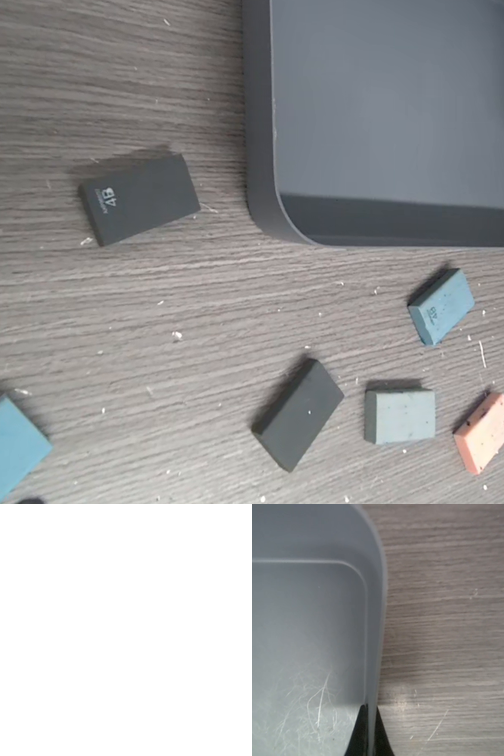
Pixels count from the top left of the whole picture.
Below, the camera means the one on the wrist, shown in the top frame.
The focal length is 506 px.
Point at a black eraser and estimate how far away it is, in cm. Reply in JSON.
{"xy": [140, 198], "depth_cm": 21.2}
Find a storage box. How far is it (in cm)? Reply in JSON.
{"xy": [405, 65], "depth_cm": 31.6}
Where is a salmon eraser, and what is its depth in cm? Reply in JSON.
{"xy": [482, 431], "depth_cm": 31.2}
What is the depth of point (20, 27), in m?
0.201
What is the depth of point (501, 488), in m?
0.329
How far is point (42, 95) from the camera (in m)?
0.203
